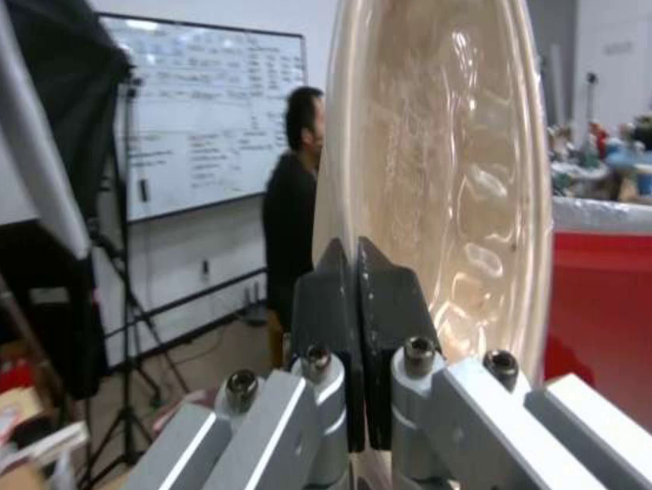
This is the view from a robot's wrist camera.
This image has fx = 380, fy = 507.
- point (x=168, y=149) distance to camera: 2.33 m.
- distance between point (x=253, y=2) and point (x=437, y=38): 2.88 m.
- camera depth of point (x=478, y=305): 0.19 m.
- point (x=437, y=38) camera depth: 0.19 m.
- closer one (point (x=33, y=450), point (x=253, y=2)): Point (x=33, y=450).
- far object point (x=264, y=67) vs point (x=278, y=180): Point (x=264, y=67).
